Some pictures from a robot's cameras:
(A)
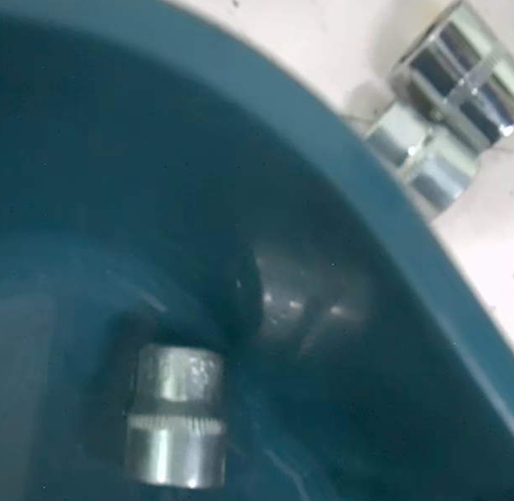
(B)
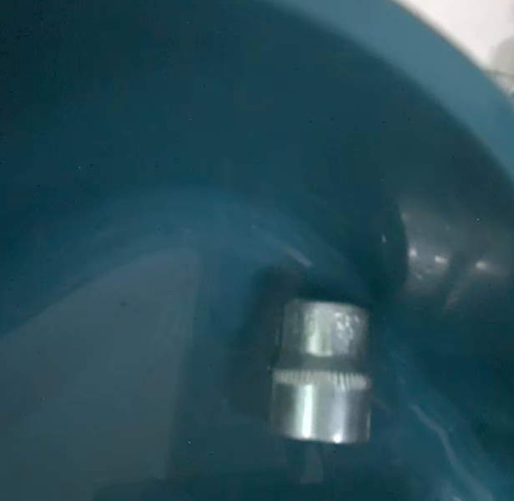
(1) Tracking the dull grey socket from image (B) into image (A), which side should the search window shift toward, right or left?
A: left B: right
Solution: A: left
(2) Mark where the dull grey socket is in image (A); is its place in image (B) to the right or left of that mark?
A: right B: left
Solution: A: right
